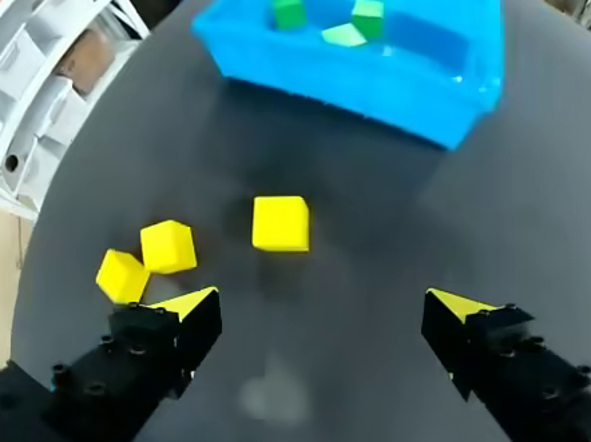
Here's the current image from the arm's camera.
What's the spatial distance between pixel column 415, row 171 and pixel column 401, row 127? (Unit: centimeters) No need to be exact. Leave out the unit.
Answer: 4
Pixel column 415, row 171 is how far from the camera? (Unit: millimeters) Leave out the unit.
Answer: 195
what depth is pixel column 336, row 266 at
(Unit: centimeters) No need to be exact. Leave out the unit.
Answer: 19
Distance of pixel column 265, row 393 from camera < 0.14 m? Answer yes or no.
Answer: no
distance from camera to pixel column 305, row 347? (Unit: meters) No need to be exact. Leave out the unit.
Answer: 0.18
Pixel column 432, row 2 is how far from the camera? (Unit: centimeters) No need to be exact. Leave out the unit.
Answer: 19
